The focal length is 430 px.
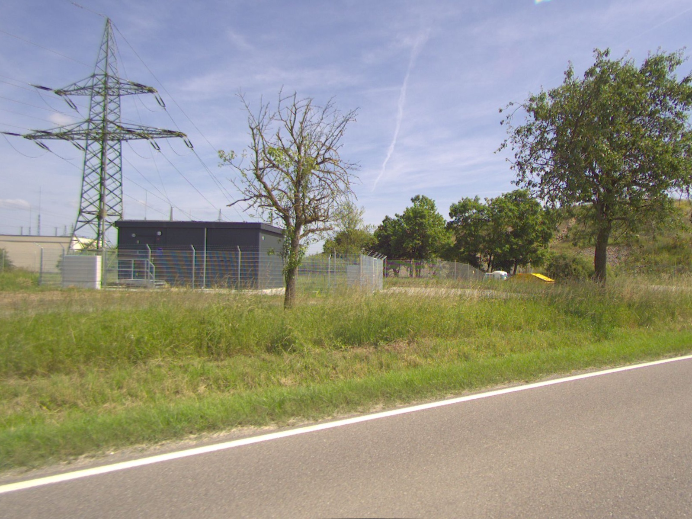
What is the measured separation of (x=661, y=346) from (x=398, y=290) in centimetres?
530

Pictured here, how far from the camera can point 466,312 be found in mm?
8575

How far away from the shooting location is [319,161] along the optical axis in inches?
292

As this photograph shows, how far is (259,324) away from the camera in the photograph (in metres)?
7.11

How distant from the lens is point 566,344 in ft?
28.1

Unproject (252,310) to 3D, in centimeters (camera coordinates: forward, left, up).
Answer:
(733, 157, -84)

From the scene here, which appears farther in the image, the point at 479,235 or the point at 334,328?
the point at 479,235

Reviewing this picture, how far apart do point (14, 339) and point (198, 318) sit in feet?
7.26

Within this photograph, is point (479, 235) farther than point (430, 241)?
No

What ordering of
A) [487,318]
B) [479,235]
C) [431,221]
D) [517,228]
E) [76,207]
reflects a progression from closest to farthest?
[487,318] < [76,207] < [517,228] < [479,235] < [431,221]

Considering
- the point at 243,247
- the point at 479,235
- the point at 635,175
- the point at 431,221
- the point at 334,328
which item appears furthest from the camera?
the point at 431,221

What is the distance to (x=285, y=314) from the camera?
7.22 m

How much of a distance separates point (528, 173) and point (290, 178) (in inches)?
314

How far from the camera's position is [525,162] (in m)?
12.4

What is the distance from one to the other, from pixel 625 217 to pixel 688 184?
5.75 feet

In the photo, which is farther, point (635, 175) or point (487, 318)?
point (635, 175)

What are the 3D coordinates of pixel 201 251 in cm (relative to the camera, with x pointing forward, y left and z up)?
(2509, 827, 41)

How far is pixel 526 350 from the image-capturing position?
23.4ft

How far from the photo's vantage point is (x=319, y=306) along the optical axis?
848 cm

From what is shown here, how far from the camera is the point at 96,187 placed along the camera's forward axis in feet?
134

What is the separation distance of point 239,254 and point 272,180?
14645 millimetres

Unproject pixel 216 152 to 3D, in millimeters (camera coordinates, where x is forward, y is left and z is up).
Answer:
(7740, 2277, 1835)

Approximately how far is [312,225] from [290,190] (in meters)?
0.83
